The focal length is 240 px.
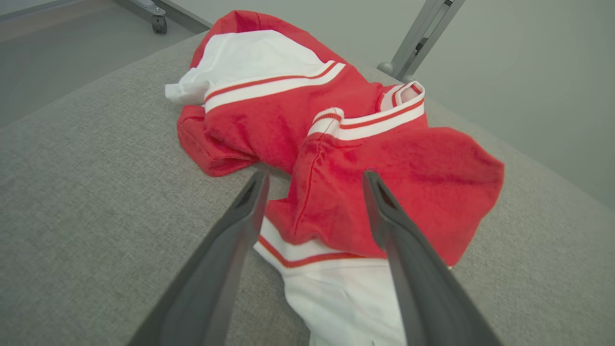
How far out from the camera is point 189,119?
13.2 cm

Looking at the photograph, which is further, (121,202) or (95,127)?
(95,127)

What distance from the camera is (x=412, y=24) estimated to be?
0.486 metres

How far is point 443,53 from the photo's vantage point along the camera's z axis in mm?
502

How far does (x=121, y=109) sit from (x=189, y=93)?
0.050 metres

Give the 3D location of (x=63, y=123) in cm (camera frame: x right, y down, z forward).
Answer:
(-15.2, -2.6, 13.8)

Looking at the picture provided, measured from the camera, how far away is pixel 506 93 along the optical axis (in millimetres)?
496

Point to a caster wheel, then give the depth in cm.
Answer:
(158, 24), 74.0 cm

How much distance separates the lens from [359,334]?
90mm

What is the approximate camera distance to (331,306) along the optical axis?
3.64 inches

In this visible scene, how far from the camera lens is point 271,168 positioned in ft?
0.477

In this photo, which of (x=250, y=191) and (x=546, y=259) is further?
(x=546, y=259)

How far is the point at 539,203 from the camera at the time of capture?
18.4 cm

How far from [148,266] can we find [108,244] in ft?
0.075

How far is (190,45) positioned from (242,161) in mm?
134

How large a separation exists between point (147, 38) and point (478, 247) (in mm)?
972

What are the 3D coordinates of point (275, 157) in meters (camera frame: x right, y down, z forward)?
(-0.019, -0.005, 0.133)

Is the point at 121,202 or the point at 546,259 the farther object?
the point at 546,259
